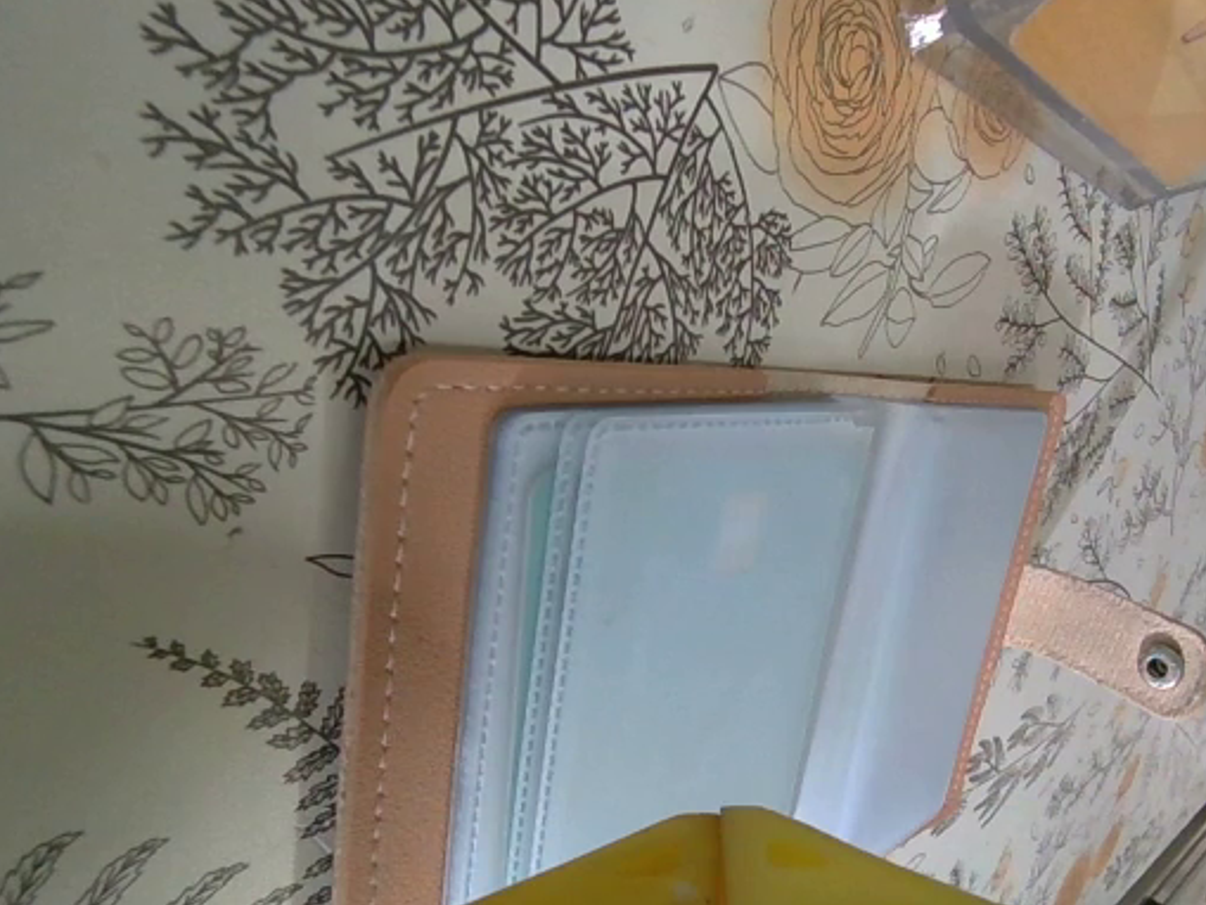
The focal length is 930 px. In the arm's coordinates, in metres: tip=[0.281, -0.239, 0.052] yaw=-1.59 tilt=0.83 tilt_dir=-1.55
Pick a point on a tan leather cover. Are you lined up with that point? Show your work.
Tan leather cover: pixel (437, 411)
Going straight down, the gripper lands at: (553, 745)
Gap right in the image ≈ -0.008 m
Gap up in the image ≈ 0.043 m
Image right, in the arm's axes = (cos(yaw), sin(yaw)) = (cos(-1.59), sin(-1.59)) = (-0.019, -1.000)
Image up, in the arm's axes = (-sin(yaw), cos(yaw)) = (1.000, -0.019)
Move = gap right × image right + gap up × image up = -0.008 × (-0.019, -1.000) + 0.043 × (1.000, -0.019) = (0.043, 0.007) m
Target = tip + move = (0.281, -0.239) + (0.043, 0.007) = (0.324, -0.232) m
Length of the move = √(0.043² + 0.007²) = 0.044 m
Lined up (within 0.02 m)? 0.044 ≥ 0.02, so no
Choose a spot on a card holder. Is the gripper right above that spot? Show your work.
Card holder: pixel (657, 588)
Going straight down, the gripper lands at: (553, 745)
Gap right in the image ≈ 0.017 m
Gap up in the image ≈ 0.015 m
Image right, in the arm's axes = (cos(yaw), sin(yaw)) = (cos(-1.59), sin(-1.59)) = (-0.019, -1.000)
Image up, in the arm's axes = (-sin(yaw), cos(yaw)) = (1.000, -0.019)
Move = gap right × image right + gap up × image up = 0.017 × (-0.019, -1.000) + 0.015 × (1.000, -0.019) = (0.015, -0.017) m
Target = tip + move = (0.281, -0.239) + (0.015, -0.017) = (0.296, -0.256) m
Length of the move = √(0.015² + (-0.017)²) = 0.023 m
Lined up (within 0.02 m)? 0.023 ≥ 0.02, so no
